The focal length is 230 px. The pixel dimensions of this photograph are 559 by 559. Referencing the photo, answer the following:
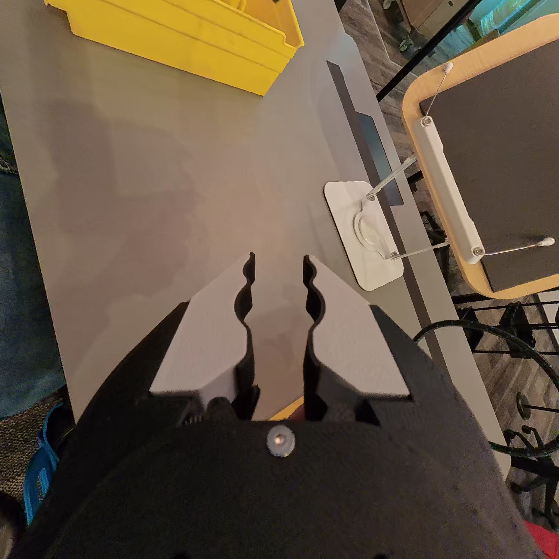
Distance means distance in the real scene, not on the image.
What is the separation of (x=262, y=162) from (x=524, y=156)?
0.361m

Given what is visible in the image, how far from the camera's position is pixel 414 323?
0.505 meters

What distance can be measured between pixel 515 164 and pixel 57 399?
3.758ft

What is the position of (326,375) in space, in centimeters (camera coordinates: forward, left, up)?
(6.9, -1.4, -2.8)

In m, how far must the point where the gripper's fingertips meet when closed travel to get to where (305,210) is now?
0.287

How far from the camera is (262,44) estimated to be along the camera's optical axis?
33.2 centimetres

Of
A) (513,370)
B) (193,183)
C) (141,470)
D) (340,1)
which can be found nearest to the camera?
(141,470)

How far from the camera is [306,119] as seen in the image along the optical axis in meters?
0.478

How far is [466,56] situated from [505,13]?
6337 millimetres

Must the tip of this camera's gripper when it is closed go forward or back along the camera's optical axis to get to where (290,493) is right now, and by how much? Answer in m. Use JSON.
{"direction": "back", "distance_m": 0.110}

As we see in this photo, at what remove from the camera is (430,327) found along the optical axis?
0.856 ft

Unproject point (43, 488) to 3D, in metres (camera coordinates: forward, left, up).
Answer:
(0.468, 0.472, -0.418)

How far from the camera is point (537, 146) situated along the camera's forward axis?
1.008 ft

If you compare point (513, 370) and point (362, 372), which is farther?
point (513, 370)

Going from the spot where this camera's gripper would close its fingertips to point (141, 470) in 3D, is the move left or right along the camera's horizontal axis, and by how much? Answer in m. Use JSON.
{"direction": "left", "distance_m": 0.027}

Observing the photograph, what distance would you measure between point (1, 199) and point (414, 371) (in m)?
0.369

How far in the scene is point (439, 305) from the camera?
1.901ft

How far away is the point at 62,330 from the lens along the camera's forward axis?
21.2 centimetres

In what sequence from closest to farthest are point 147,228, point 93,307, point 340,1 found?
point 93,307 < point 147,228 < point 340,1

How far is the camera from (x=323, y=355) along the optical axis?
0.240ft

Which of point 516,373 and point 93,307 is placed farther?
point 516,373

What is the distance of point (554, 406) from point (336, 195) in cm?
436.1

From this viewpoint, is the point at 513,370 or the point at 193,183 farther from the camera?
the point at 513,370

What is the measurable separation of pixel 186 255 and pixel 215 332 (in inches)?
9.06

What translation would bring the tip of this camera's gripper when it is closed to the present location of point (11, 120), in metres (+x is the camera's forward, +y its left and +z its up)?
(0.076, 0.261, 0.140)

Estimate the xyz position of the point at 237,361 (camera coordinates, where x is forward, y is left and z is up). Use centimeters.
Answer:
(7.1, 1.3, -2.5)

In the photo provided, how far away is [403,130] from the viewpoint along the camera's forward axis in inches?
95.67
